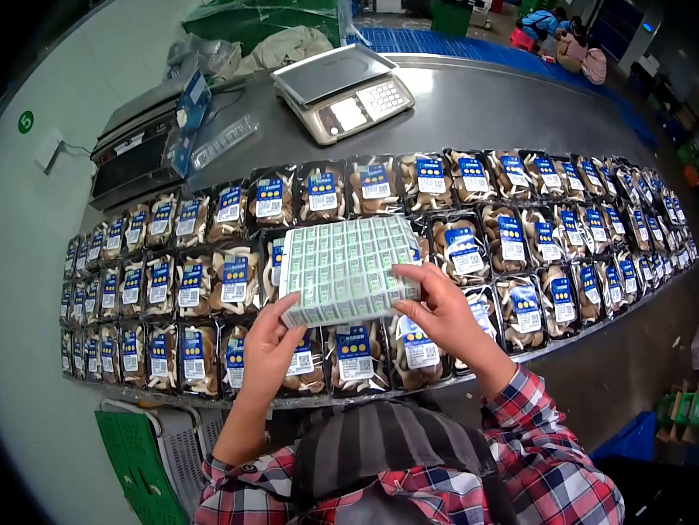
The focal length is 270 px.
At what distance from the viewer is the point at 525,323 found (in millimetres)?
445

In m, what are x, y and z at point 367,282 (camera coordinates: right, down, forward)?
(0.021, 0.023, 0.313)

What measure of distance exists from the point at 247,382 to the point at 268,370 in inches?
1.30

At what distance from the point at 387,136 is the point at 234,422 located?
2.383 ft

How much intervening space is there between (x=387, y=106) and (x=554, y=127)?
64.9 cm

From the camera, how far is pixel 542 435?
0.685ft

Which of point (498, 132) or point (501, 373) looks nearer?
point (501, 373)

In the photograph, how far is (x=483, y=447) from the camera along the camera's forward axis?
0.639 ft

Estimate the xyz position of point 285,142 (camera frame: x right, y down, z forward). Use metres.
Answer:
(-0.189, -0.342, 0.704)

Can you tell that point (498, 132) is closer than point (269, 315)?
No

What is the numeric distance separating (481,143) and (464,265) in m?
0.385

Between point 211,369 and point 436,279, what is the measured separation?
0.479m

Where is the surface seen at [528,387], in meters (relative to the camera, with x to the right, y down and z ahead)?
(0.217, 0.156, 0.252)

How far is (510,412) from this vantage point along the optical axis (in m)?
0.256

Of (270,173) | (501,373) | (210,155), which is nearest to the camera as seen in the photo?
(501,373)

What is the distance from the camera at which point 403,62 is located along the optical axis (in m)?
0.789

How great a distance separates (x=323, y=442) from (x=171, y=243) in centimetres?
61.3

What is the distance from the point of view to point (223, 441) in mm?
265

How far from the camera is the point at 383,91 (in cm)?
67.9

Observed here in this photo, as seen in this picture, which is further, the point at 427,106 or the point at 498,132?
the point at 427,106

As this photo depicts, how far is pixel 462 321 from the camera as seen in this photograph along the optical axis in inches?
10.64

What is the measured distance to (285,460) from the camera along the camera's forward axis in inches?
8.10

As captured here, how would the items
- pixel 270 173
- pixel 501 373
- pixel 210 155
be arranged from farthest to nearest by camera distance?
pixel 210 155 > pixel 270 173 > pixel 501 373
